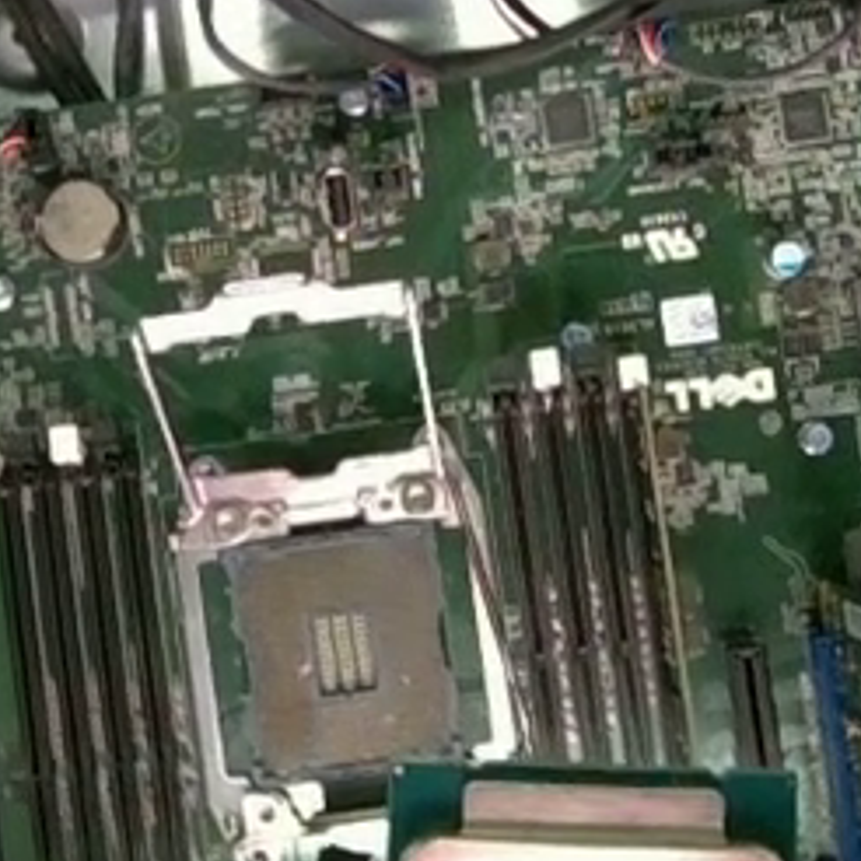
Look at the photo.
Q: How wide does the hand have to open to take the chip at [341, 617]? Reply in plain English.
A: Approximately 2 inches.
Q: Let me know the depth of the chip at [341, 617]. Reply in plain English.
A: 13 inches.
